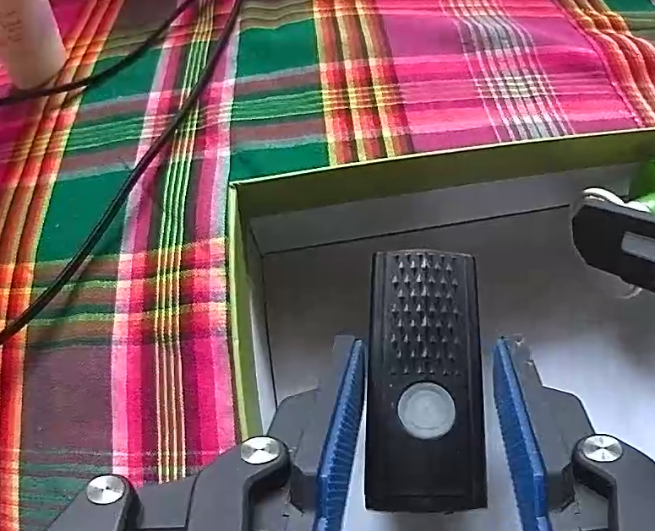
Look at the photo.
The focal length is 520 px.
Query: I want to know how far the spot at <488, 359> is from the camera.
Result: roughly 13.8 cm
Query: I want to know how far the white green-rimmed box near <471, 164> is from the camera.
Result: roughly 13.6 cm
Query: I want to know how far the spot at <5, 114> is from the camera.
Result: roughly 21.2 cm
Query: I want to know how far the spot at <285, 179> is from the camera.
Result: roughly 13.3 cm
Query: I want to know how far the spot at <380, 482> is from the camera.
Result: roughly 10.6 cm
